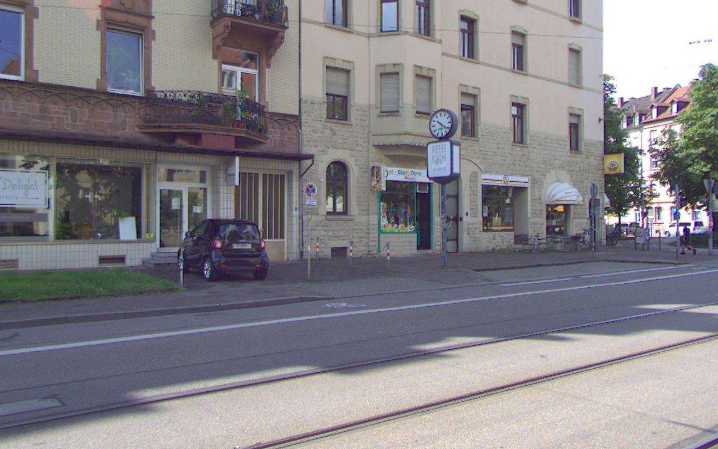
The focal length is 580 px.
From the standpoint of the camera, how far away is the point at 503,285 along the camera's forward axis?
50.0ft

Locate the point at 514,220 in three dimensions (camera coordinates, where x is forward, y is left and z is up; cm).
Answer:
(3067, -777, 19)

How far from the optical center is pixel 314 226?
21574 mm

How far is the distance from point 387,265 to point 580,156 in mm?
18940

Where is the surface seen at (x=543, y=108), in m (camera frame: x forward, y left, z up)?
(31.36, -9.44, 5.79)

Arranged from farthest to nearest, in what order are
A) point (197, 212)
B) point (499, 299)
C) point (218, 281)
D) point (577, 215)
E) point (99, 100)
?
point (577, 215) > point (197, 212) > point (99, 100) > point (218, 281) > point (499, 299)

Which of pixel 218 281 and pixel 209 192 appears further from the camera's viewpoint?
pixel 209 192

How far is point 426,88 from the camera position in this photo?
24096mm

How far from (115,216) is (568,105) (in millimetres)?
25275

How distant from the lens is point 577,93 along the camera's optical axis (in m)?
33.6

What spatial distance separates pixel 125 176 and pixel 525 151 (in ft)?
63.5

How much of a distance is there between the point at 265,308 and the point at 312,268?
672 cm

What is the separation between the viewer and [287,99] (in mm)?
20802

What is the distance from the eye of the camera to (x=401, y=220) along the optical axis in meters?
24.5

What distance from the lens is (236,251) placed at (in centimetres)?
1446

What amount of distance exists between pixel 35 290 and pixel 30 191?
5979 millimetres

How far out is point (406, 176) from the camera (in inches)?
964

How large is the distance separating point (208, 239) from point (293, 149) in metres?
6.66

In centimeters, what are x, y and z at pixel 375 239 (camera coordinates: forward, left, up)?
(2347, -60, -59)

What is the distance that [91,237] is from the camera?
637 inches

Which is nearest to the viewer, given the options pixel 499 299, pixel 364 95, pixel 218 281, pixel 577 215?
pixel 499 299

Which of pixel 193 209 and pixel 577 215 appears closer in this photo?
pixel 193 209

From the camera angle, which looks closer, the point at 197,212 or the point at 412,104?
the point at 197,212
